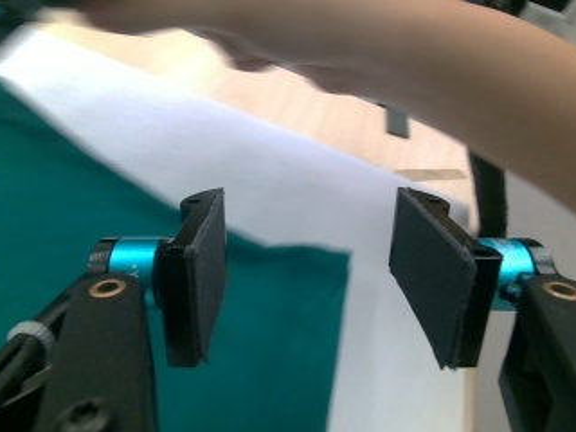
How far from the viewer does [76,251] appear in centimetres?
19.2

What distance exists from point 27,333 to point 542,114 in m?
0.189

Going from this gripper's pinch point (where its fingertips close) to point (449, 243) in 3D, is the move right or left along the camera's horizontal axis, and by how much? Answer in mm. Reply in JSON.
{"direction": "right", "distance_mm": 28}

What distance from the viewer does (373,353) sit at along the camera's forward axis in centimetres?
19.4

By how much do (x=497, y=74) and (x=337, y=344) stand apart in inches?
5.46

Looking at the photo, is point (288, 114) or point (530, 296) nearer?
point (530, 296)

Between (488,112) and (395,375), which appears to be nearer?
(488,112)

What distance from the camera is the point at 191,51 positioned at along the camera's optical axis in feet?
1.187

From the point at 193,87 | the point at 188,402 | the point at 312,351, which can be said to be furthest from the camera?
the point at 193,87

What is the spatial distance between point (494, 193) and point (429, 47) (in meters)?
0.149

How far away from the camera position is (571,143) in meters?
0.166

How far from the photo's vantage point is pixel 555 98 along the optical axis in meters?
0.160

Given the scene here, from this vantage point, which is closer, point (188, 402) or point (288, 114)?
point (188, 402)

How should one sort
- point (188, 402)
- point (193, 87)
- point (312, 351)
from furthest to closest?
1. point (193, 87)
2. point (312, 351)
3. point (188, 402)

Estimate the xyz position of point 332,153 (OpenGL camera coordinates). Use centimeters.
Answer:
(3.2, 4.6, -29.1)

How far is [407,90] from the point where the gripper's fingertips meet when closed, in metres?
0.098

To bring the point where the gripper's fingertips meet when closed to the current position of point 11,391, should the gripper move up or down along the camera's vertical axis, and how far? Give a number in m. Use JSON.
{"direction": "down", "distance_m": 0.025}

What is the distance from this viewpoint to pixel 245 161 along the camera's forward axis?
26.6cm

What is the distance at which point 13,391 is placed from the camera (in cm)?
5.9

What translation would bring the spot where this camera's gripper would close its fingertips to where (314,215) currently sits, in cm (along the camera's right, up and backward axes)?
(1.0, 0.3, -13.5)

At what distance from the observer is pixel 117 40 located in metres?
0.333

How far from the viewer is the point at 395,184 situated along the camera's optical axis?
0.931ft

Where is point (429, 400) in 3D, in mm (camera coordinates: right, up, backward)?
(66, -87, -185)

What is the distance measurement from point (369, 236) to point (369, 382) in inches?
3.53

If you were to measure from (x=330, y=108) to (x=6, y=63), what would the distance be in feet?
0.833

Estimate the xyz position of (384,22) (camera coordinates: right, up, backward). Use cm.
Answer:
(3.9, 7.8, -15.7)

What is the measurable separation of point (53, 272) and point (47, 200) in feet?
0.158
